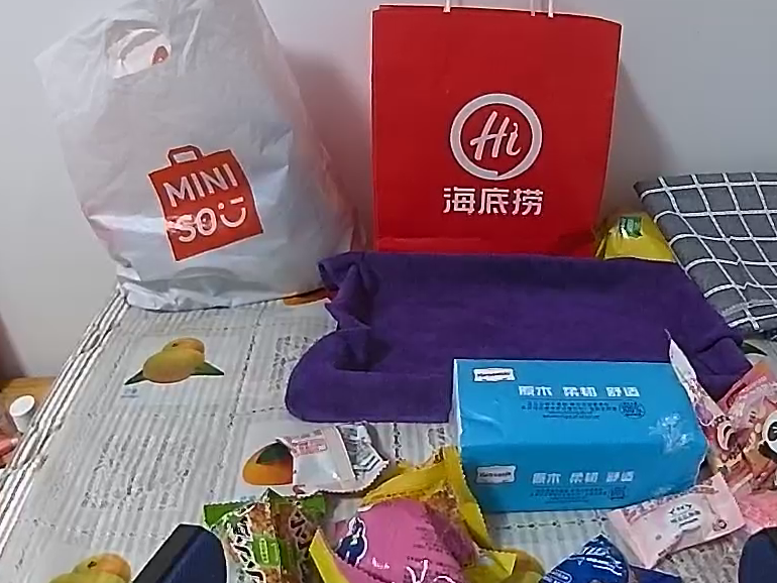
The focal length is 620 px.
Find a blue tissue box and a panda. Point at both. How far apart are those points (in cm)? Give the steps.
Blue tissue box: at (575, 435), depth ≈ 35.9 cm
Panda: at (772, 441), depth ≈ 39.4 cm
Difference in the image plane ≈ 14.6 cm
Depth difference = 39.4 - 35.9 = 3.5 cm
Distance = sqrt(difference in the image plane^2 + depth difference^2) = sqrt(14.6^2 + 3.5^2) = 15.0 cm
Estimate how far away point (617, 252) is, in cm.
64.2
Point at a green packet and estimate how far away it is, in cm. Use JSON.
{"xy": [272, 543], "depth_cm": 29.5}
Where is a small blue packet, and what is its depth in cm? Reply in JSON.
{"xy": [604, 577], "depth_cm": 32.1}
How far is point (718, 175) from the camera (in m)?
0.685
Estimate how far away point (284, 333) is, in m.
0.531
